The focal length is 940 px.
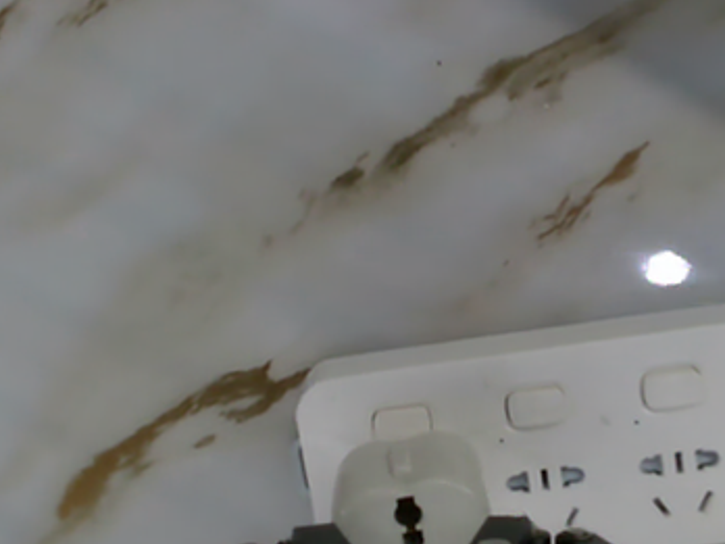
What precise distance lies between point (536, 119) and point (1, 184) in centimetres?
17.5

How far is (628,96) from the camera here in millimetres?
296

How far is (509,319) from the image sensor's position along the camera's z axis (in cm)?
31.4

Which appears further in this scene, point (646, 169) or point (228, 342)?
point (228, 342)

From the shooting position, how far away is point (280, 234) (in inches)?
12.35

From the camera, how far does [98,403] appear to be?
0.330 metres

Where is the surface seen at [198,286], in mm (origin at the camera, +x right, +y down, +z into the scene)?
(-55, 5, 319)

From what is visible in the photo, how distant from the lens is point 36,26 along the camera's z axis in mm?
305

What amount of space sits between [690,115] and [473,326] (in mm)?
98

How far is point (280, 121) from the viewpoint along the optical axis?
0.306 m

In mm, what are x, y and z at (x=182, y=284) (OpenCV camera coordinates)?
(-60, 4, 320)

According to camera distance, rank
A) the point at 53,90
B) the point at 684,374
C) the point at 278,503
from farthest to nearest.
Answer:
the point at 278,503 → the point at 53,90 → the point at 684,374

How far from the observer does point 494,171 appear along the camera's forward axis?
30.4cm

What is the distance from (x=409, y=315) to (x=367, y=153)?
2.20 inches

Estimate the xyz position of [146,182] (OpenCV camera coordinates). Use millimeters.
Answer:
(-70, -29, 313)

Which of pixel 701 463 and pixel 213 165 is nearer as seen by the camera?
pixel 701 463

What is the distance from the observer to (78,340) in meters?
0.326

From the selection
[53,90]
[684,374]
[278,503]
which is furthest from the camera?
[278,503]

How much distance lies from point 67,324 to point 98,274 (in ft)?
0.069

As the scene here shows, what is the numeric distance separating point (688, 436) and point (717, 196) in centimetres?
7.9

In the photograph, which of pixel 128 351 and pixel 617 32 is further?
pixel 128 351

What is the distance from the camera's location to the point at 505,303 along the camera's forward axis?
1.027ft
